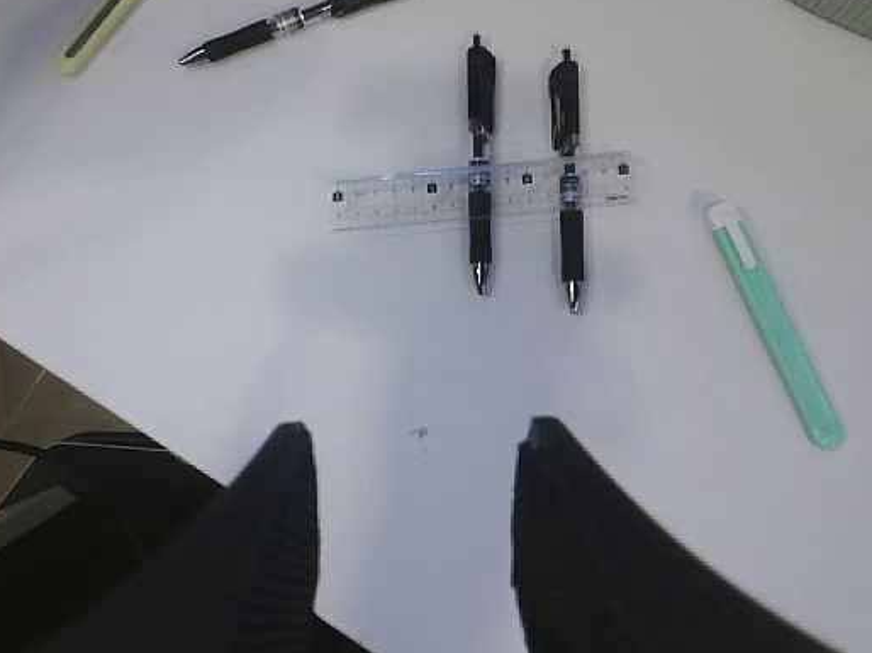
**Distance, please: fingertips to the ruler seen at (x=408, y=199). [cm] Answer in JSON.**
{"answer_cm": 32.7}

